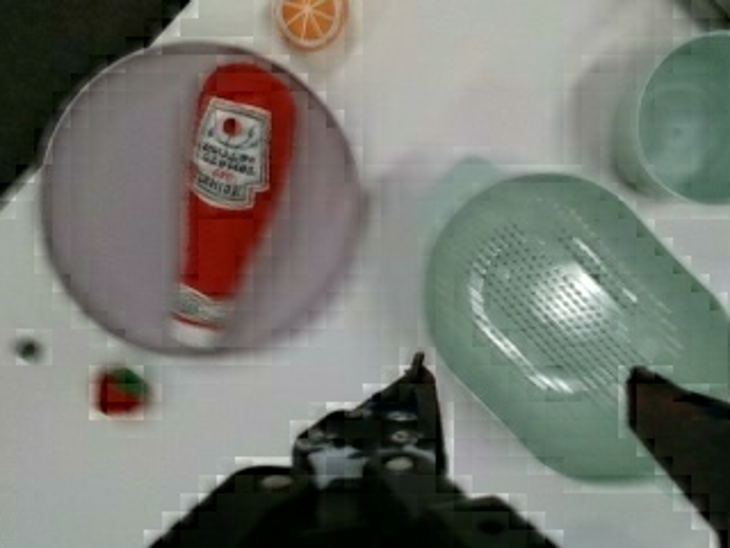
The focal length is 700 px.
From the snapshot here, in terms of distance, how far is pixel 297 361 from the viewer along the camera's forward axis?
58.7 centimetres

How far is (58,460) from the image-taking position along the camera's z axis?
0.594m

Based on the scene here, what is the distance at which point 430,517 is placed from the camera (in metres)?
0.088

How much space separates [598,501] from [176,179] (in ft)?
1.413

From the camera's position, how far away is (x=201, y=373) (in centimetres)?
59.1

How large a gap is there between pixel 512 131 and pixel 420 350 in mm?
196

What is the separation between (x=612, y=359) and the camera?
549 millimetres

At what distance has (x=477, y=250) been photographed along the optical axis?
21.81 inches

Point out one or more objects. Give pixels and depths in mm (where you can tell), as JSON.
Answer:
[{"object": "green strainer", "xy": [580, 318]}, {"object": "ketchup bottle", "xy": [224, 199], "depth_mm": 546}]

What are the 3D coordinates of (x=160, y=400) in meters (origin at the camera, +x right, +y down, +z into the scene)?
(-0.168, 0.104, 0.592)

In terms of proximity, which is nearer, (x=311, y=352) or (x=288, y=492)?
(x=288, y=492)

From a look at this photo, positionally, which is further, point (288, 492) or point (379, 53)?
point (379, 53)

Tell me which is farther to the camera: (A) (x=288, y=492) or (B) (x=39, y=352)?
(B) (x=39, y=352)

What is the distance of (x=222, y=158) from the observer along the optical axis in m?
0.541

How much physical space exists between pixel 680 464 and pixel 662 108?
1.542 feet

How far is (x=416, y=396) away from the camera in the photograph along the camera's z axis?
5.53 inches

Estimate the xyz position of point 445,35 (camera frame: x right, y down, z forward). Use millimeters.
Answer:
(67, -196, 575)

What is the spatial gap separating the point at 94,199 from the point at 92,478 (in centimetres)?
22.9
